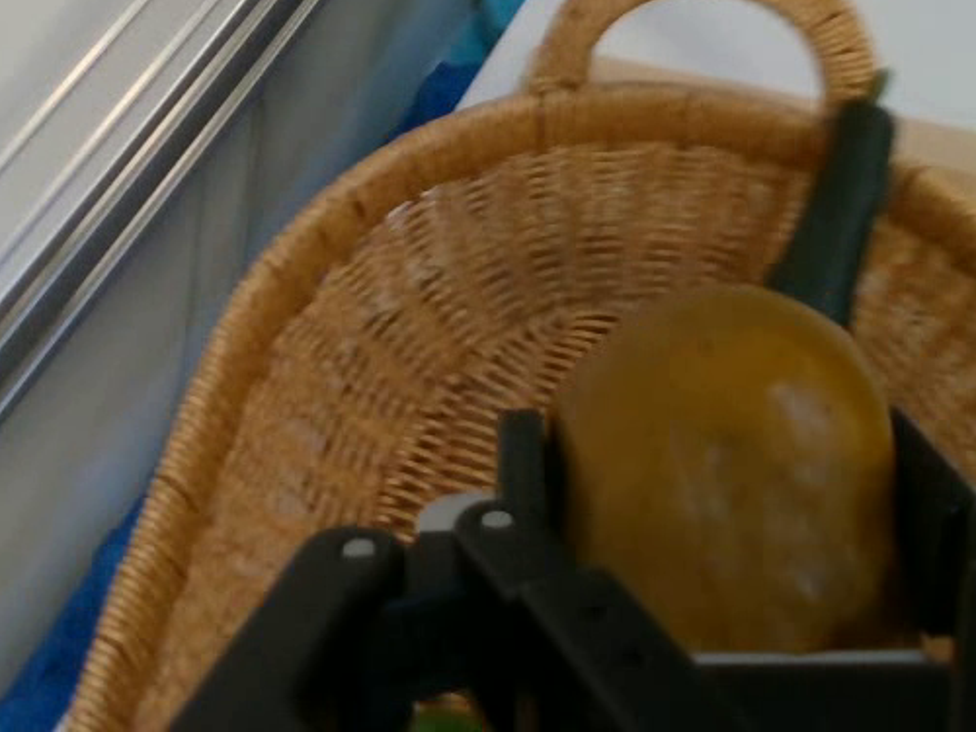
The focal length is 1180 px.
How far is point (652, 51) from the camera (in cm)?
51.5
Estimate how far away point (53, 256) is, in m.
0.50
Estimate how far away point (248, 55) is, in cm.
60.0
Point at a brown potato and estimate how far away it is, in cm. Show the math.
Location: (731, 465)
Endpoints: (567, 468), (891, 468)
Size in pixels = 891 - 567 = 324 px
Actual size ~ 4.3 cm
Distance from the camera = focal length * actual size / size in pixels = 1180 * 4.3 / 324 = 15.7 cm
